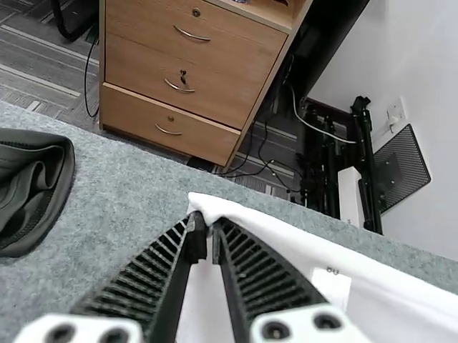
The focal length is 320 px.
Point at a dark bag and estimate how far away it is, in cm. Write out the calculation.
Location: (28, 186)
Endpoints: (37, 131), (37, 246)
Size in pixels = 246 − 131 = 115 px
Real size ≈ 9.1 cm
Depth = focal length × real size ÷ size in pixels = 320 × 9.1 ÷ 115 = 25.3 cm
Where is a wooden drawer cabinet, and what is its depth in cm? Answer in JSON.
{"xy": [179, 71], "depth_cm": 96.3}
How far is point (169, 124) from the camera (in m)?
1.108
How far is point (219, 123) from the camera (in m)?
1.081
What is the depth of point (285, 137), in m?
1.474
